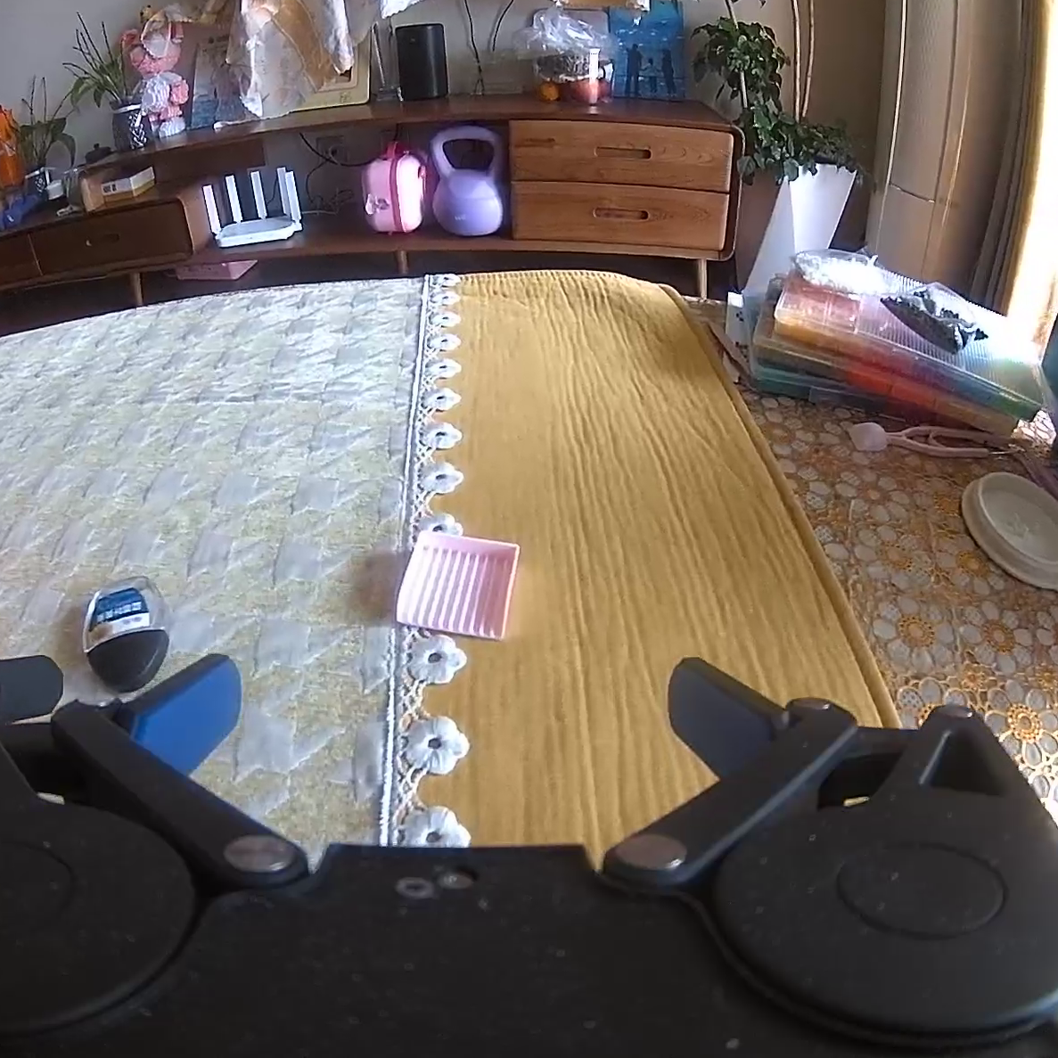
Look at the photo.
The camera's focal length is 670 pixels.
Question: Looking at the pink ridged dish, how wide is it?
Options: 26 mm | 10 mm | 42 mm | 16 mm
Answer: 42 mm

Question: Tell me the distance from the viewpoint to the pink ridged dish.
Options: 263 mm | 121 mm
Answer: 263 mm

